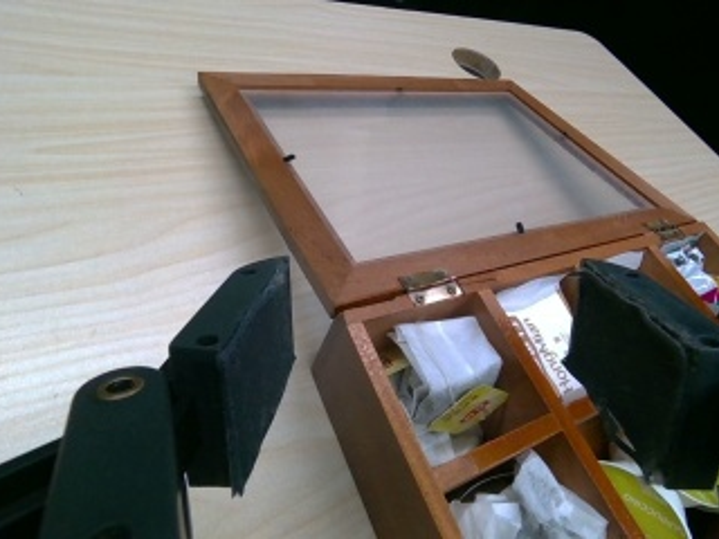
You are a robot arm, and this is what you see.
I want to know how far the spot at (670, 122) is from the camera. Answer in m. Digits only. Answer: 0.507
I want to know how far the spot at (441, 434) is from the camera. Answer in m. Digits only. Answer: 0.191
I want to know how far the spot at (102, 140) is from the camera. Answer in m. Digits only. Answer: 0.261
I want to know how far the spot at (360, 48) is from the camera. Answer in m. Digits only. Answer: 0.398
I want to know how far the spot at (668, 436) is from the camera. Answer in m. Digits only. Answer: 0.068
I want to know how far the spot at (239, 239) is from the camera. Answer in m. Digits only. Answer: 0.248
